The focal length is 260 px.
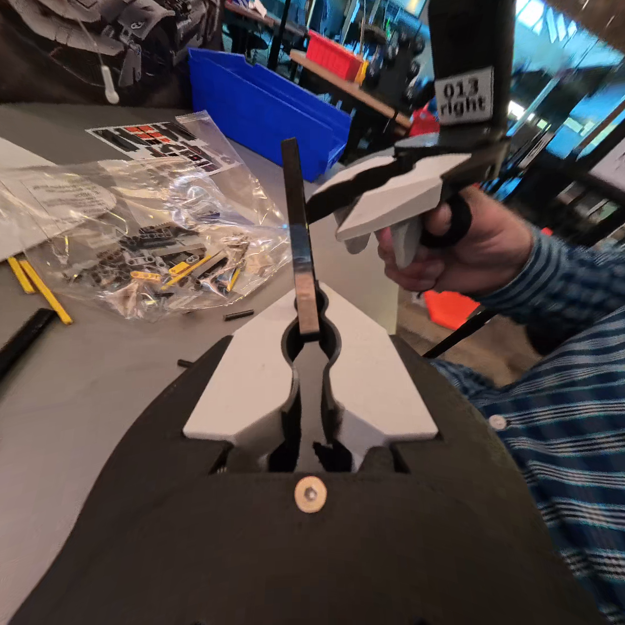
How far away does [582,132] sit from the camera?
4.491 metres

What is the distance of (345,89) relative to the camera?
55.45 inches

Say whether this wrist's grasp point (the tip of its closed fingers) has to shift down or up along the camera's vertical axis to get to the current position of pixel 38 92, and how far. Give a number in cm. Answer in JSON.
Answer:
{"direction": "up", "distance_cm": 27.9}

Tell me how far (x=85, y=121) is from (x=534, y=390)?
62.5 centimetres

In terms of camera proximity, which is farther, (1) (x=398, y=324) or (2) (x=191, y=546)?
(1) (x=398, y=324)

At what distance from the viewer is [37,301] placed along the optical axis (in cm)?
19.7

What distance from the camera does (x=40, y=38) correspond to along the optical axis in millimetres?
325

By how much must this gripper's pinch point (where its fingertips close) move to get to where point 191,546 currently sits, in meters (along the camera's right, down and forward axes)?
(-0.020, 0.054, -0.109)

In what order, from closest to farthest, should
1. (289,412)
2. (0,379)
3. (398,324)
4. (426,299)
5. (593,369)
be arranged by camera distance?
(289,412)
(0,379)
(593,369)
(398,324)
(426,299)

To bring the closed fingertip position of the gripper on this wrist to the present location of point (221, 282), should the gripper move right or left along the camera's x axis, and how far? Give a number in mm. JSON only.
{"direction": "left", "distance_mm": 94}

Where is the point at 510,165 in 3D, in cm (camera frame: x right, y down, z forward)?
(243.4, -180.3, 321.7)

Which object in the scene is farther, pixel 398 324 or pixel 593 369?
pixel 398 324

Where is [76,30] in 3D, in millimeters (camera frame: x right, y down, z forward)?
(-311, -371, 344)

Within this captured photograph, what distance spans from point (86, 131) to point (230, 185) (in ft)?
0.636

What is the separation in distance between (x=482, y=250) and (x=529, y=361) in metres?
2.190

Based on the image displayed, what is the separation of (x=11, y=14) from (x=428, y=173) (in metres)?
0.506

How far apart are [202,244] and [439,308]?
5.662 ft

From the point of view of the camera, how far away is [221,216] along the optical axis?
0.318 m

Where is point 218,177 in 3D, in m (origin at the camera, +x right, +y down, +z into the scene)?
(-0.147, -0.210, 0.410)

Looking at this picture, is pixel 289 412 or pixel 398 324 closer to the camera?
pixel 289 412

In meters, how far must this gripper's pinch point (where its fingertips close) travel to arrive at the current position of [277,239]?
0.229

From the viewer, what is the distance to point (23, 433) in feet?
0.490

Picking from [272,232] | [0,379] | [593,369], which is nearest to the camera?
[0,379]

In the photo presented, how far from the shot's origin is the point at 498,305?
0.918 ft

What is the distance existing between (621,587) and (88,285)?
379 mm

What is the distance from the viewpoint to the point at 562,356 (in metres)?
0.228

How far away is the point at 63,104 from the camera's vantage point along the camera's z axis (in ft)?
1.233
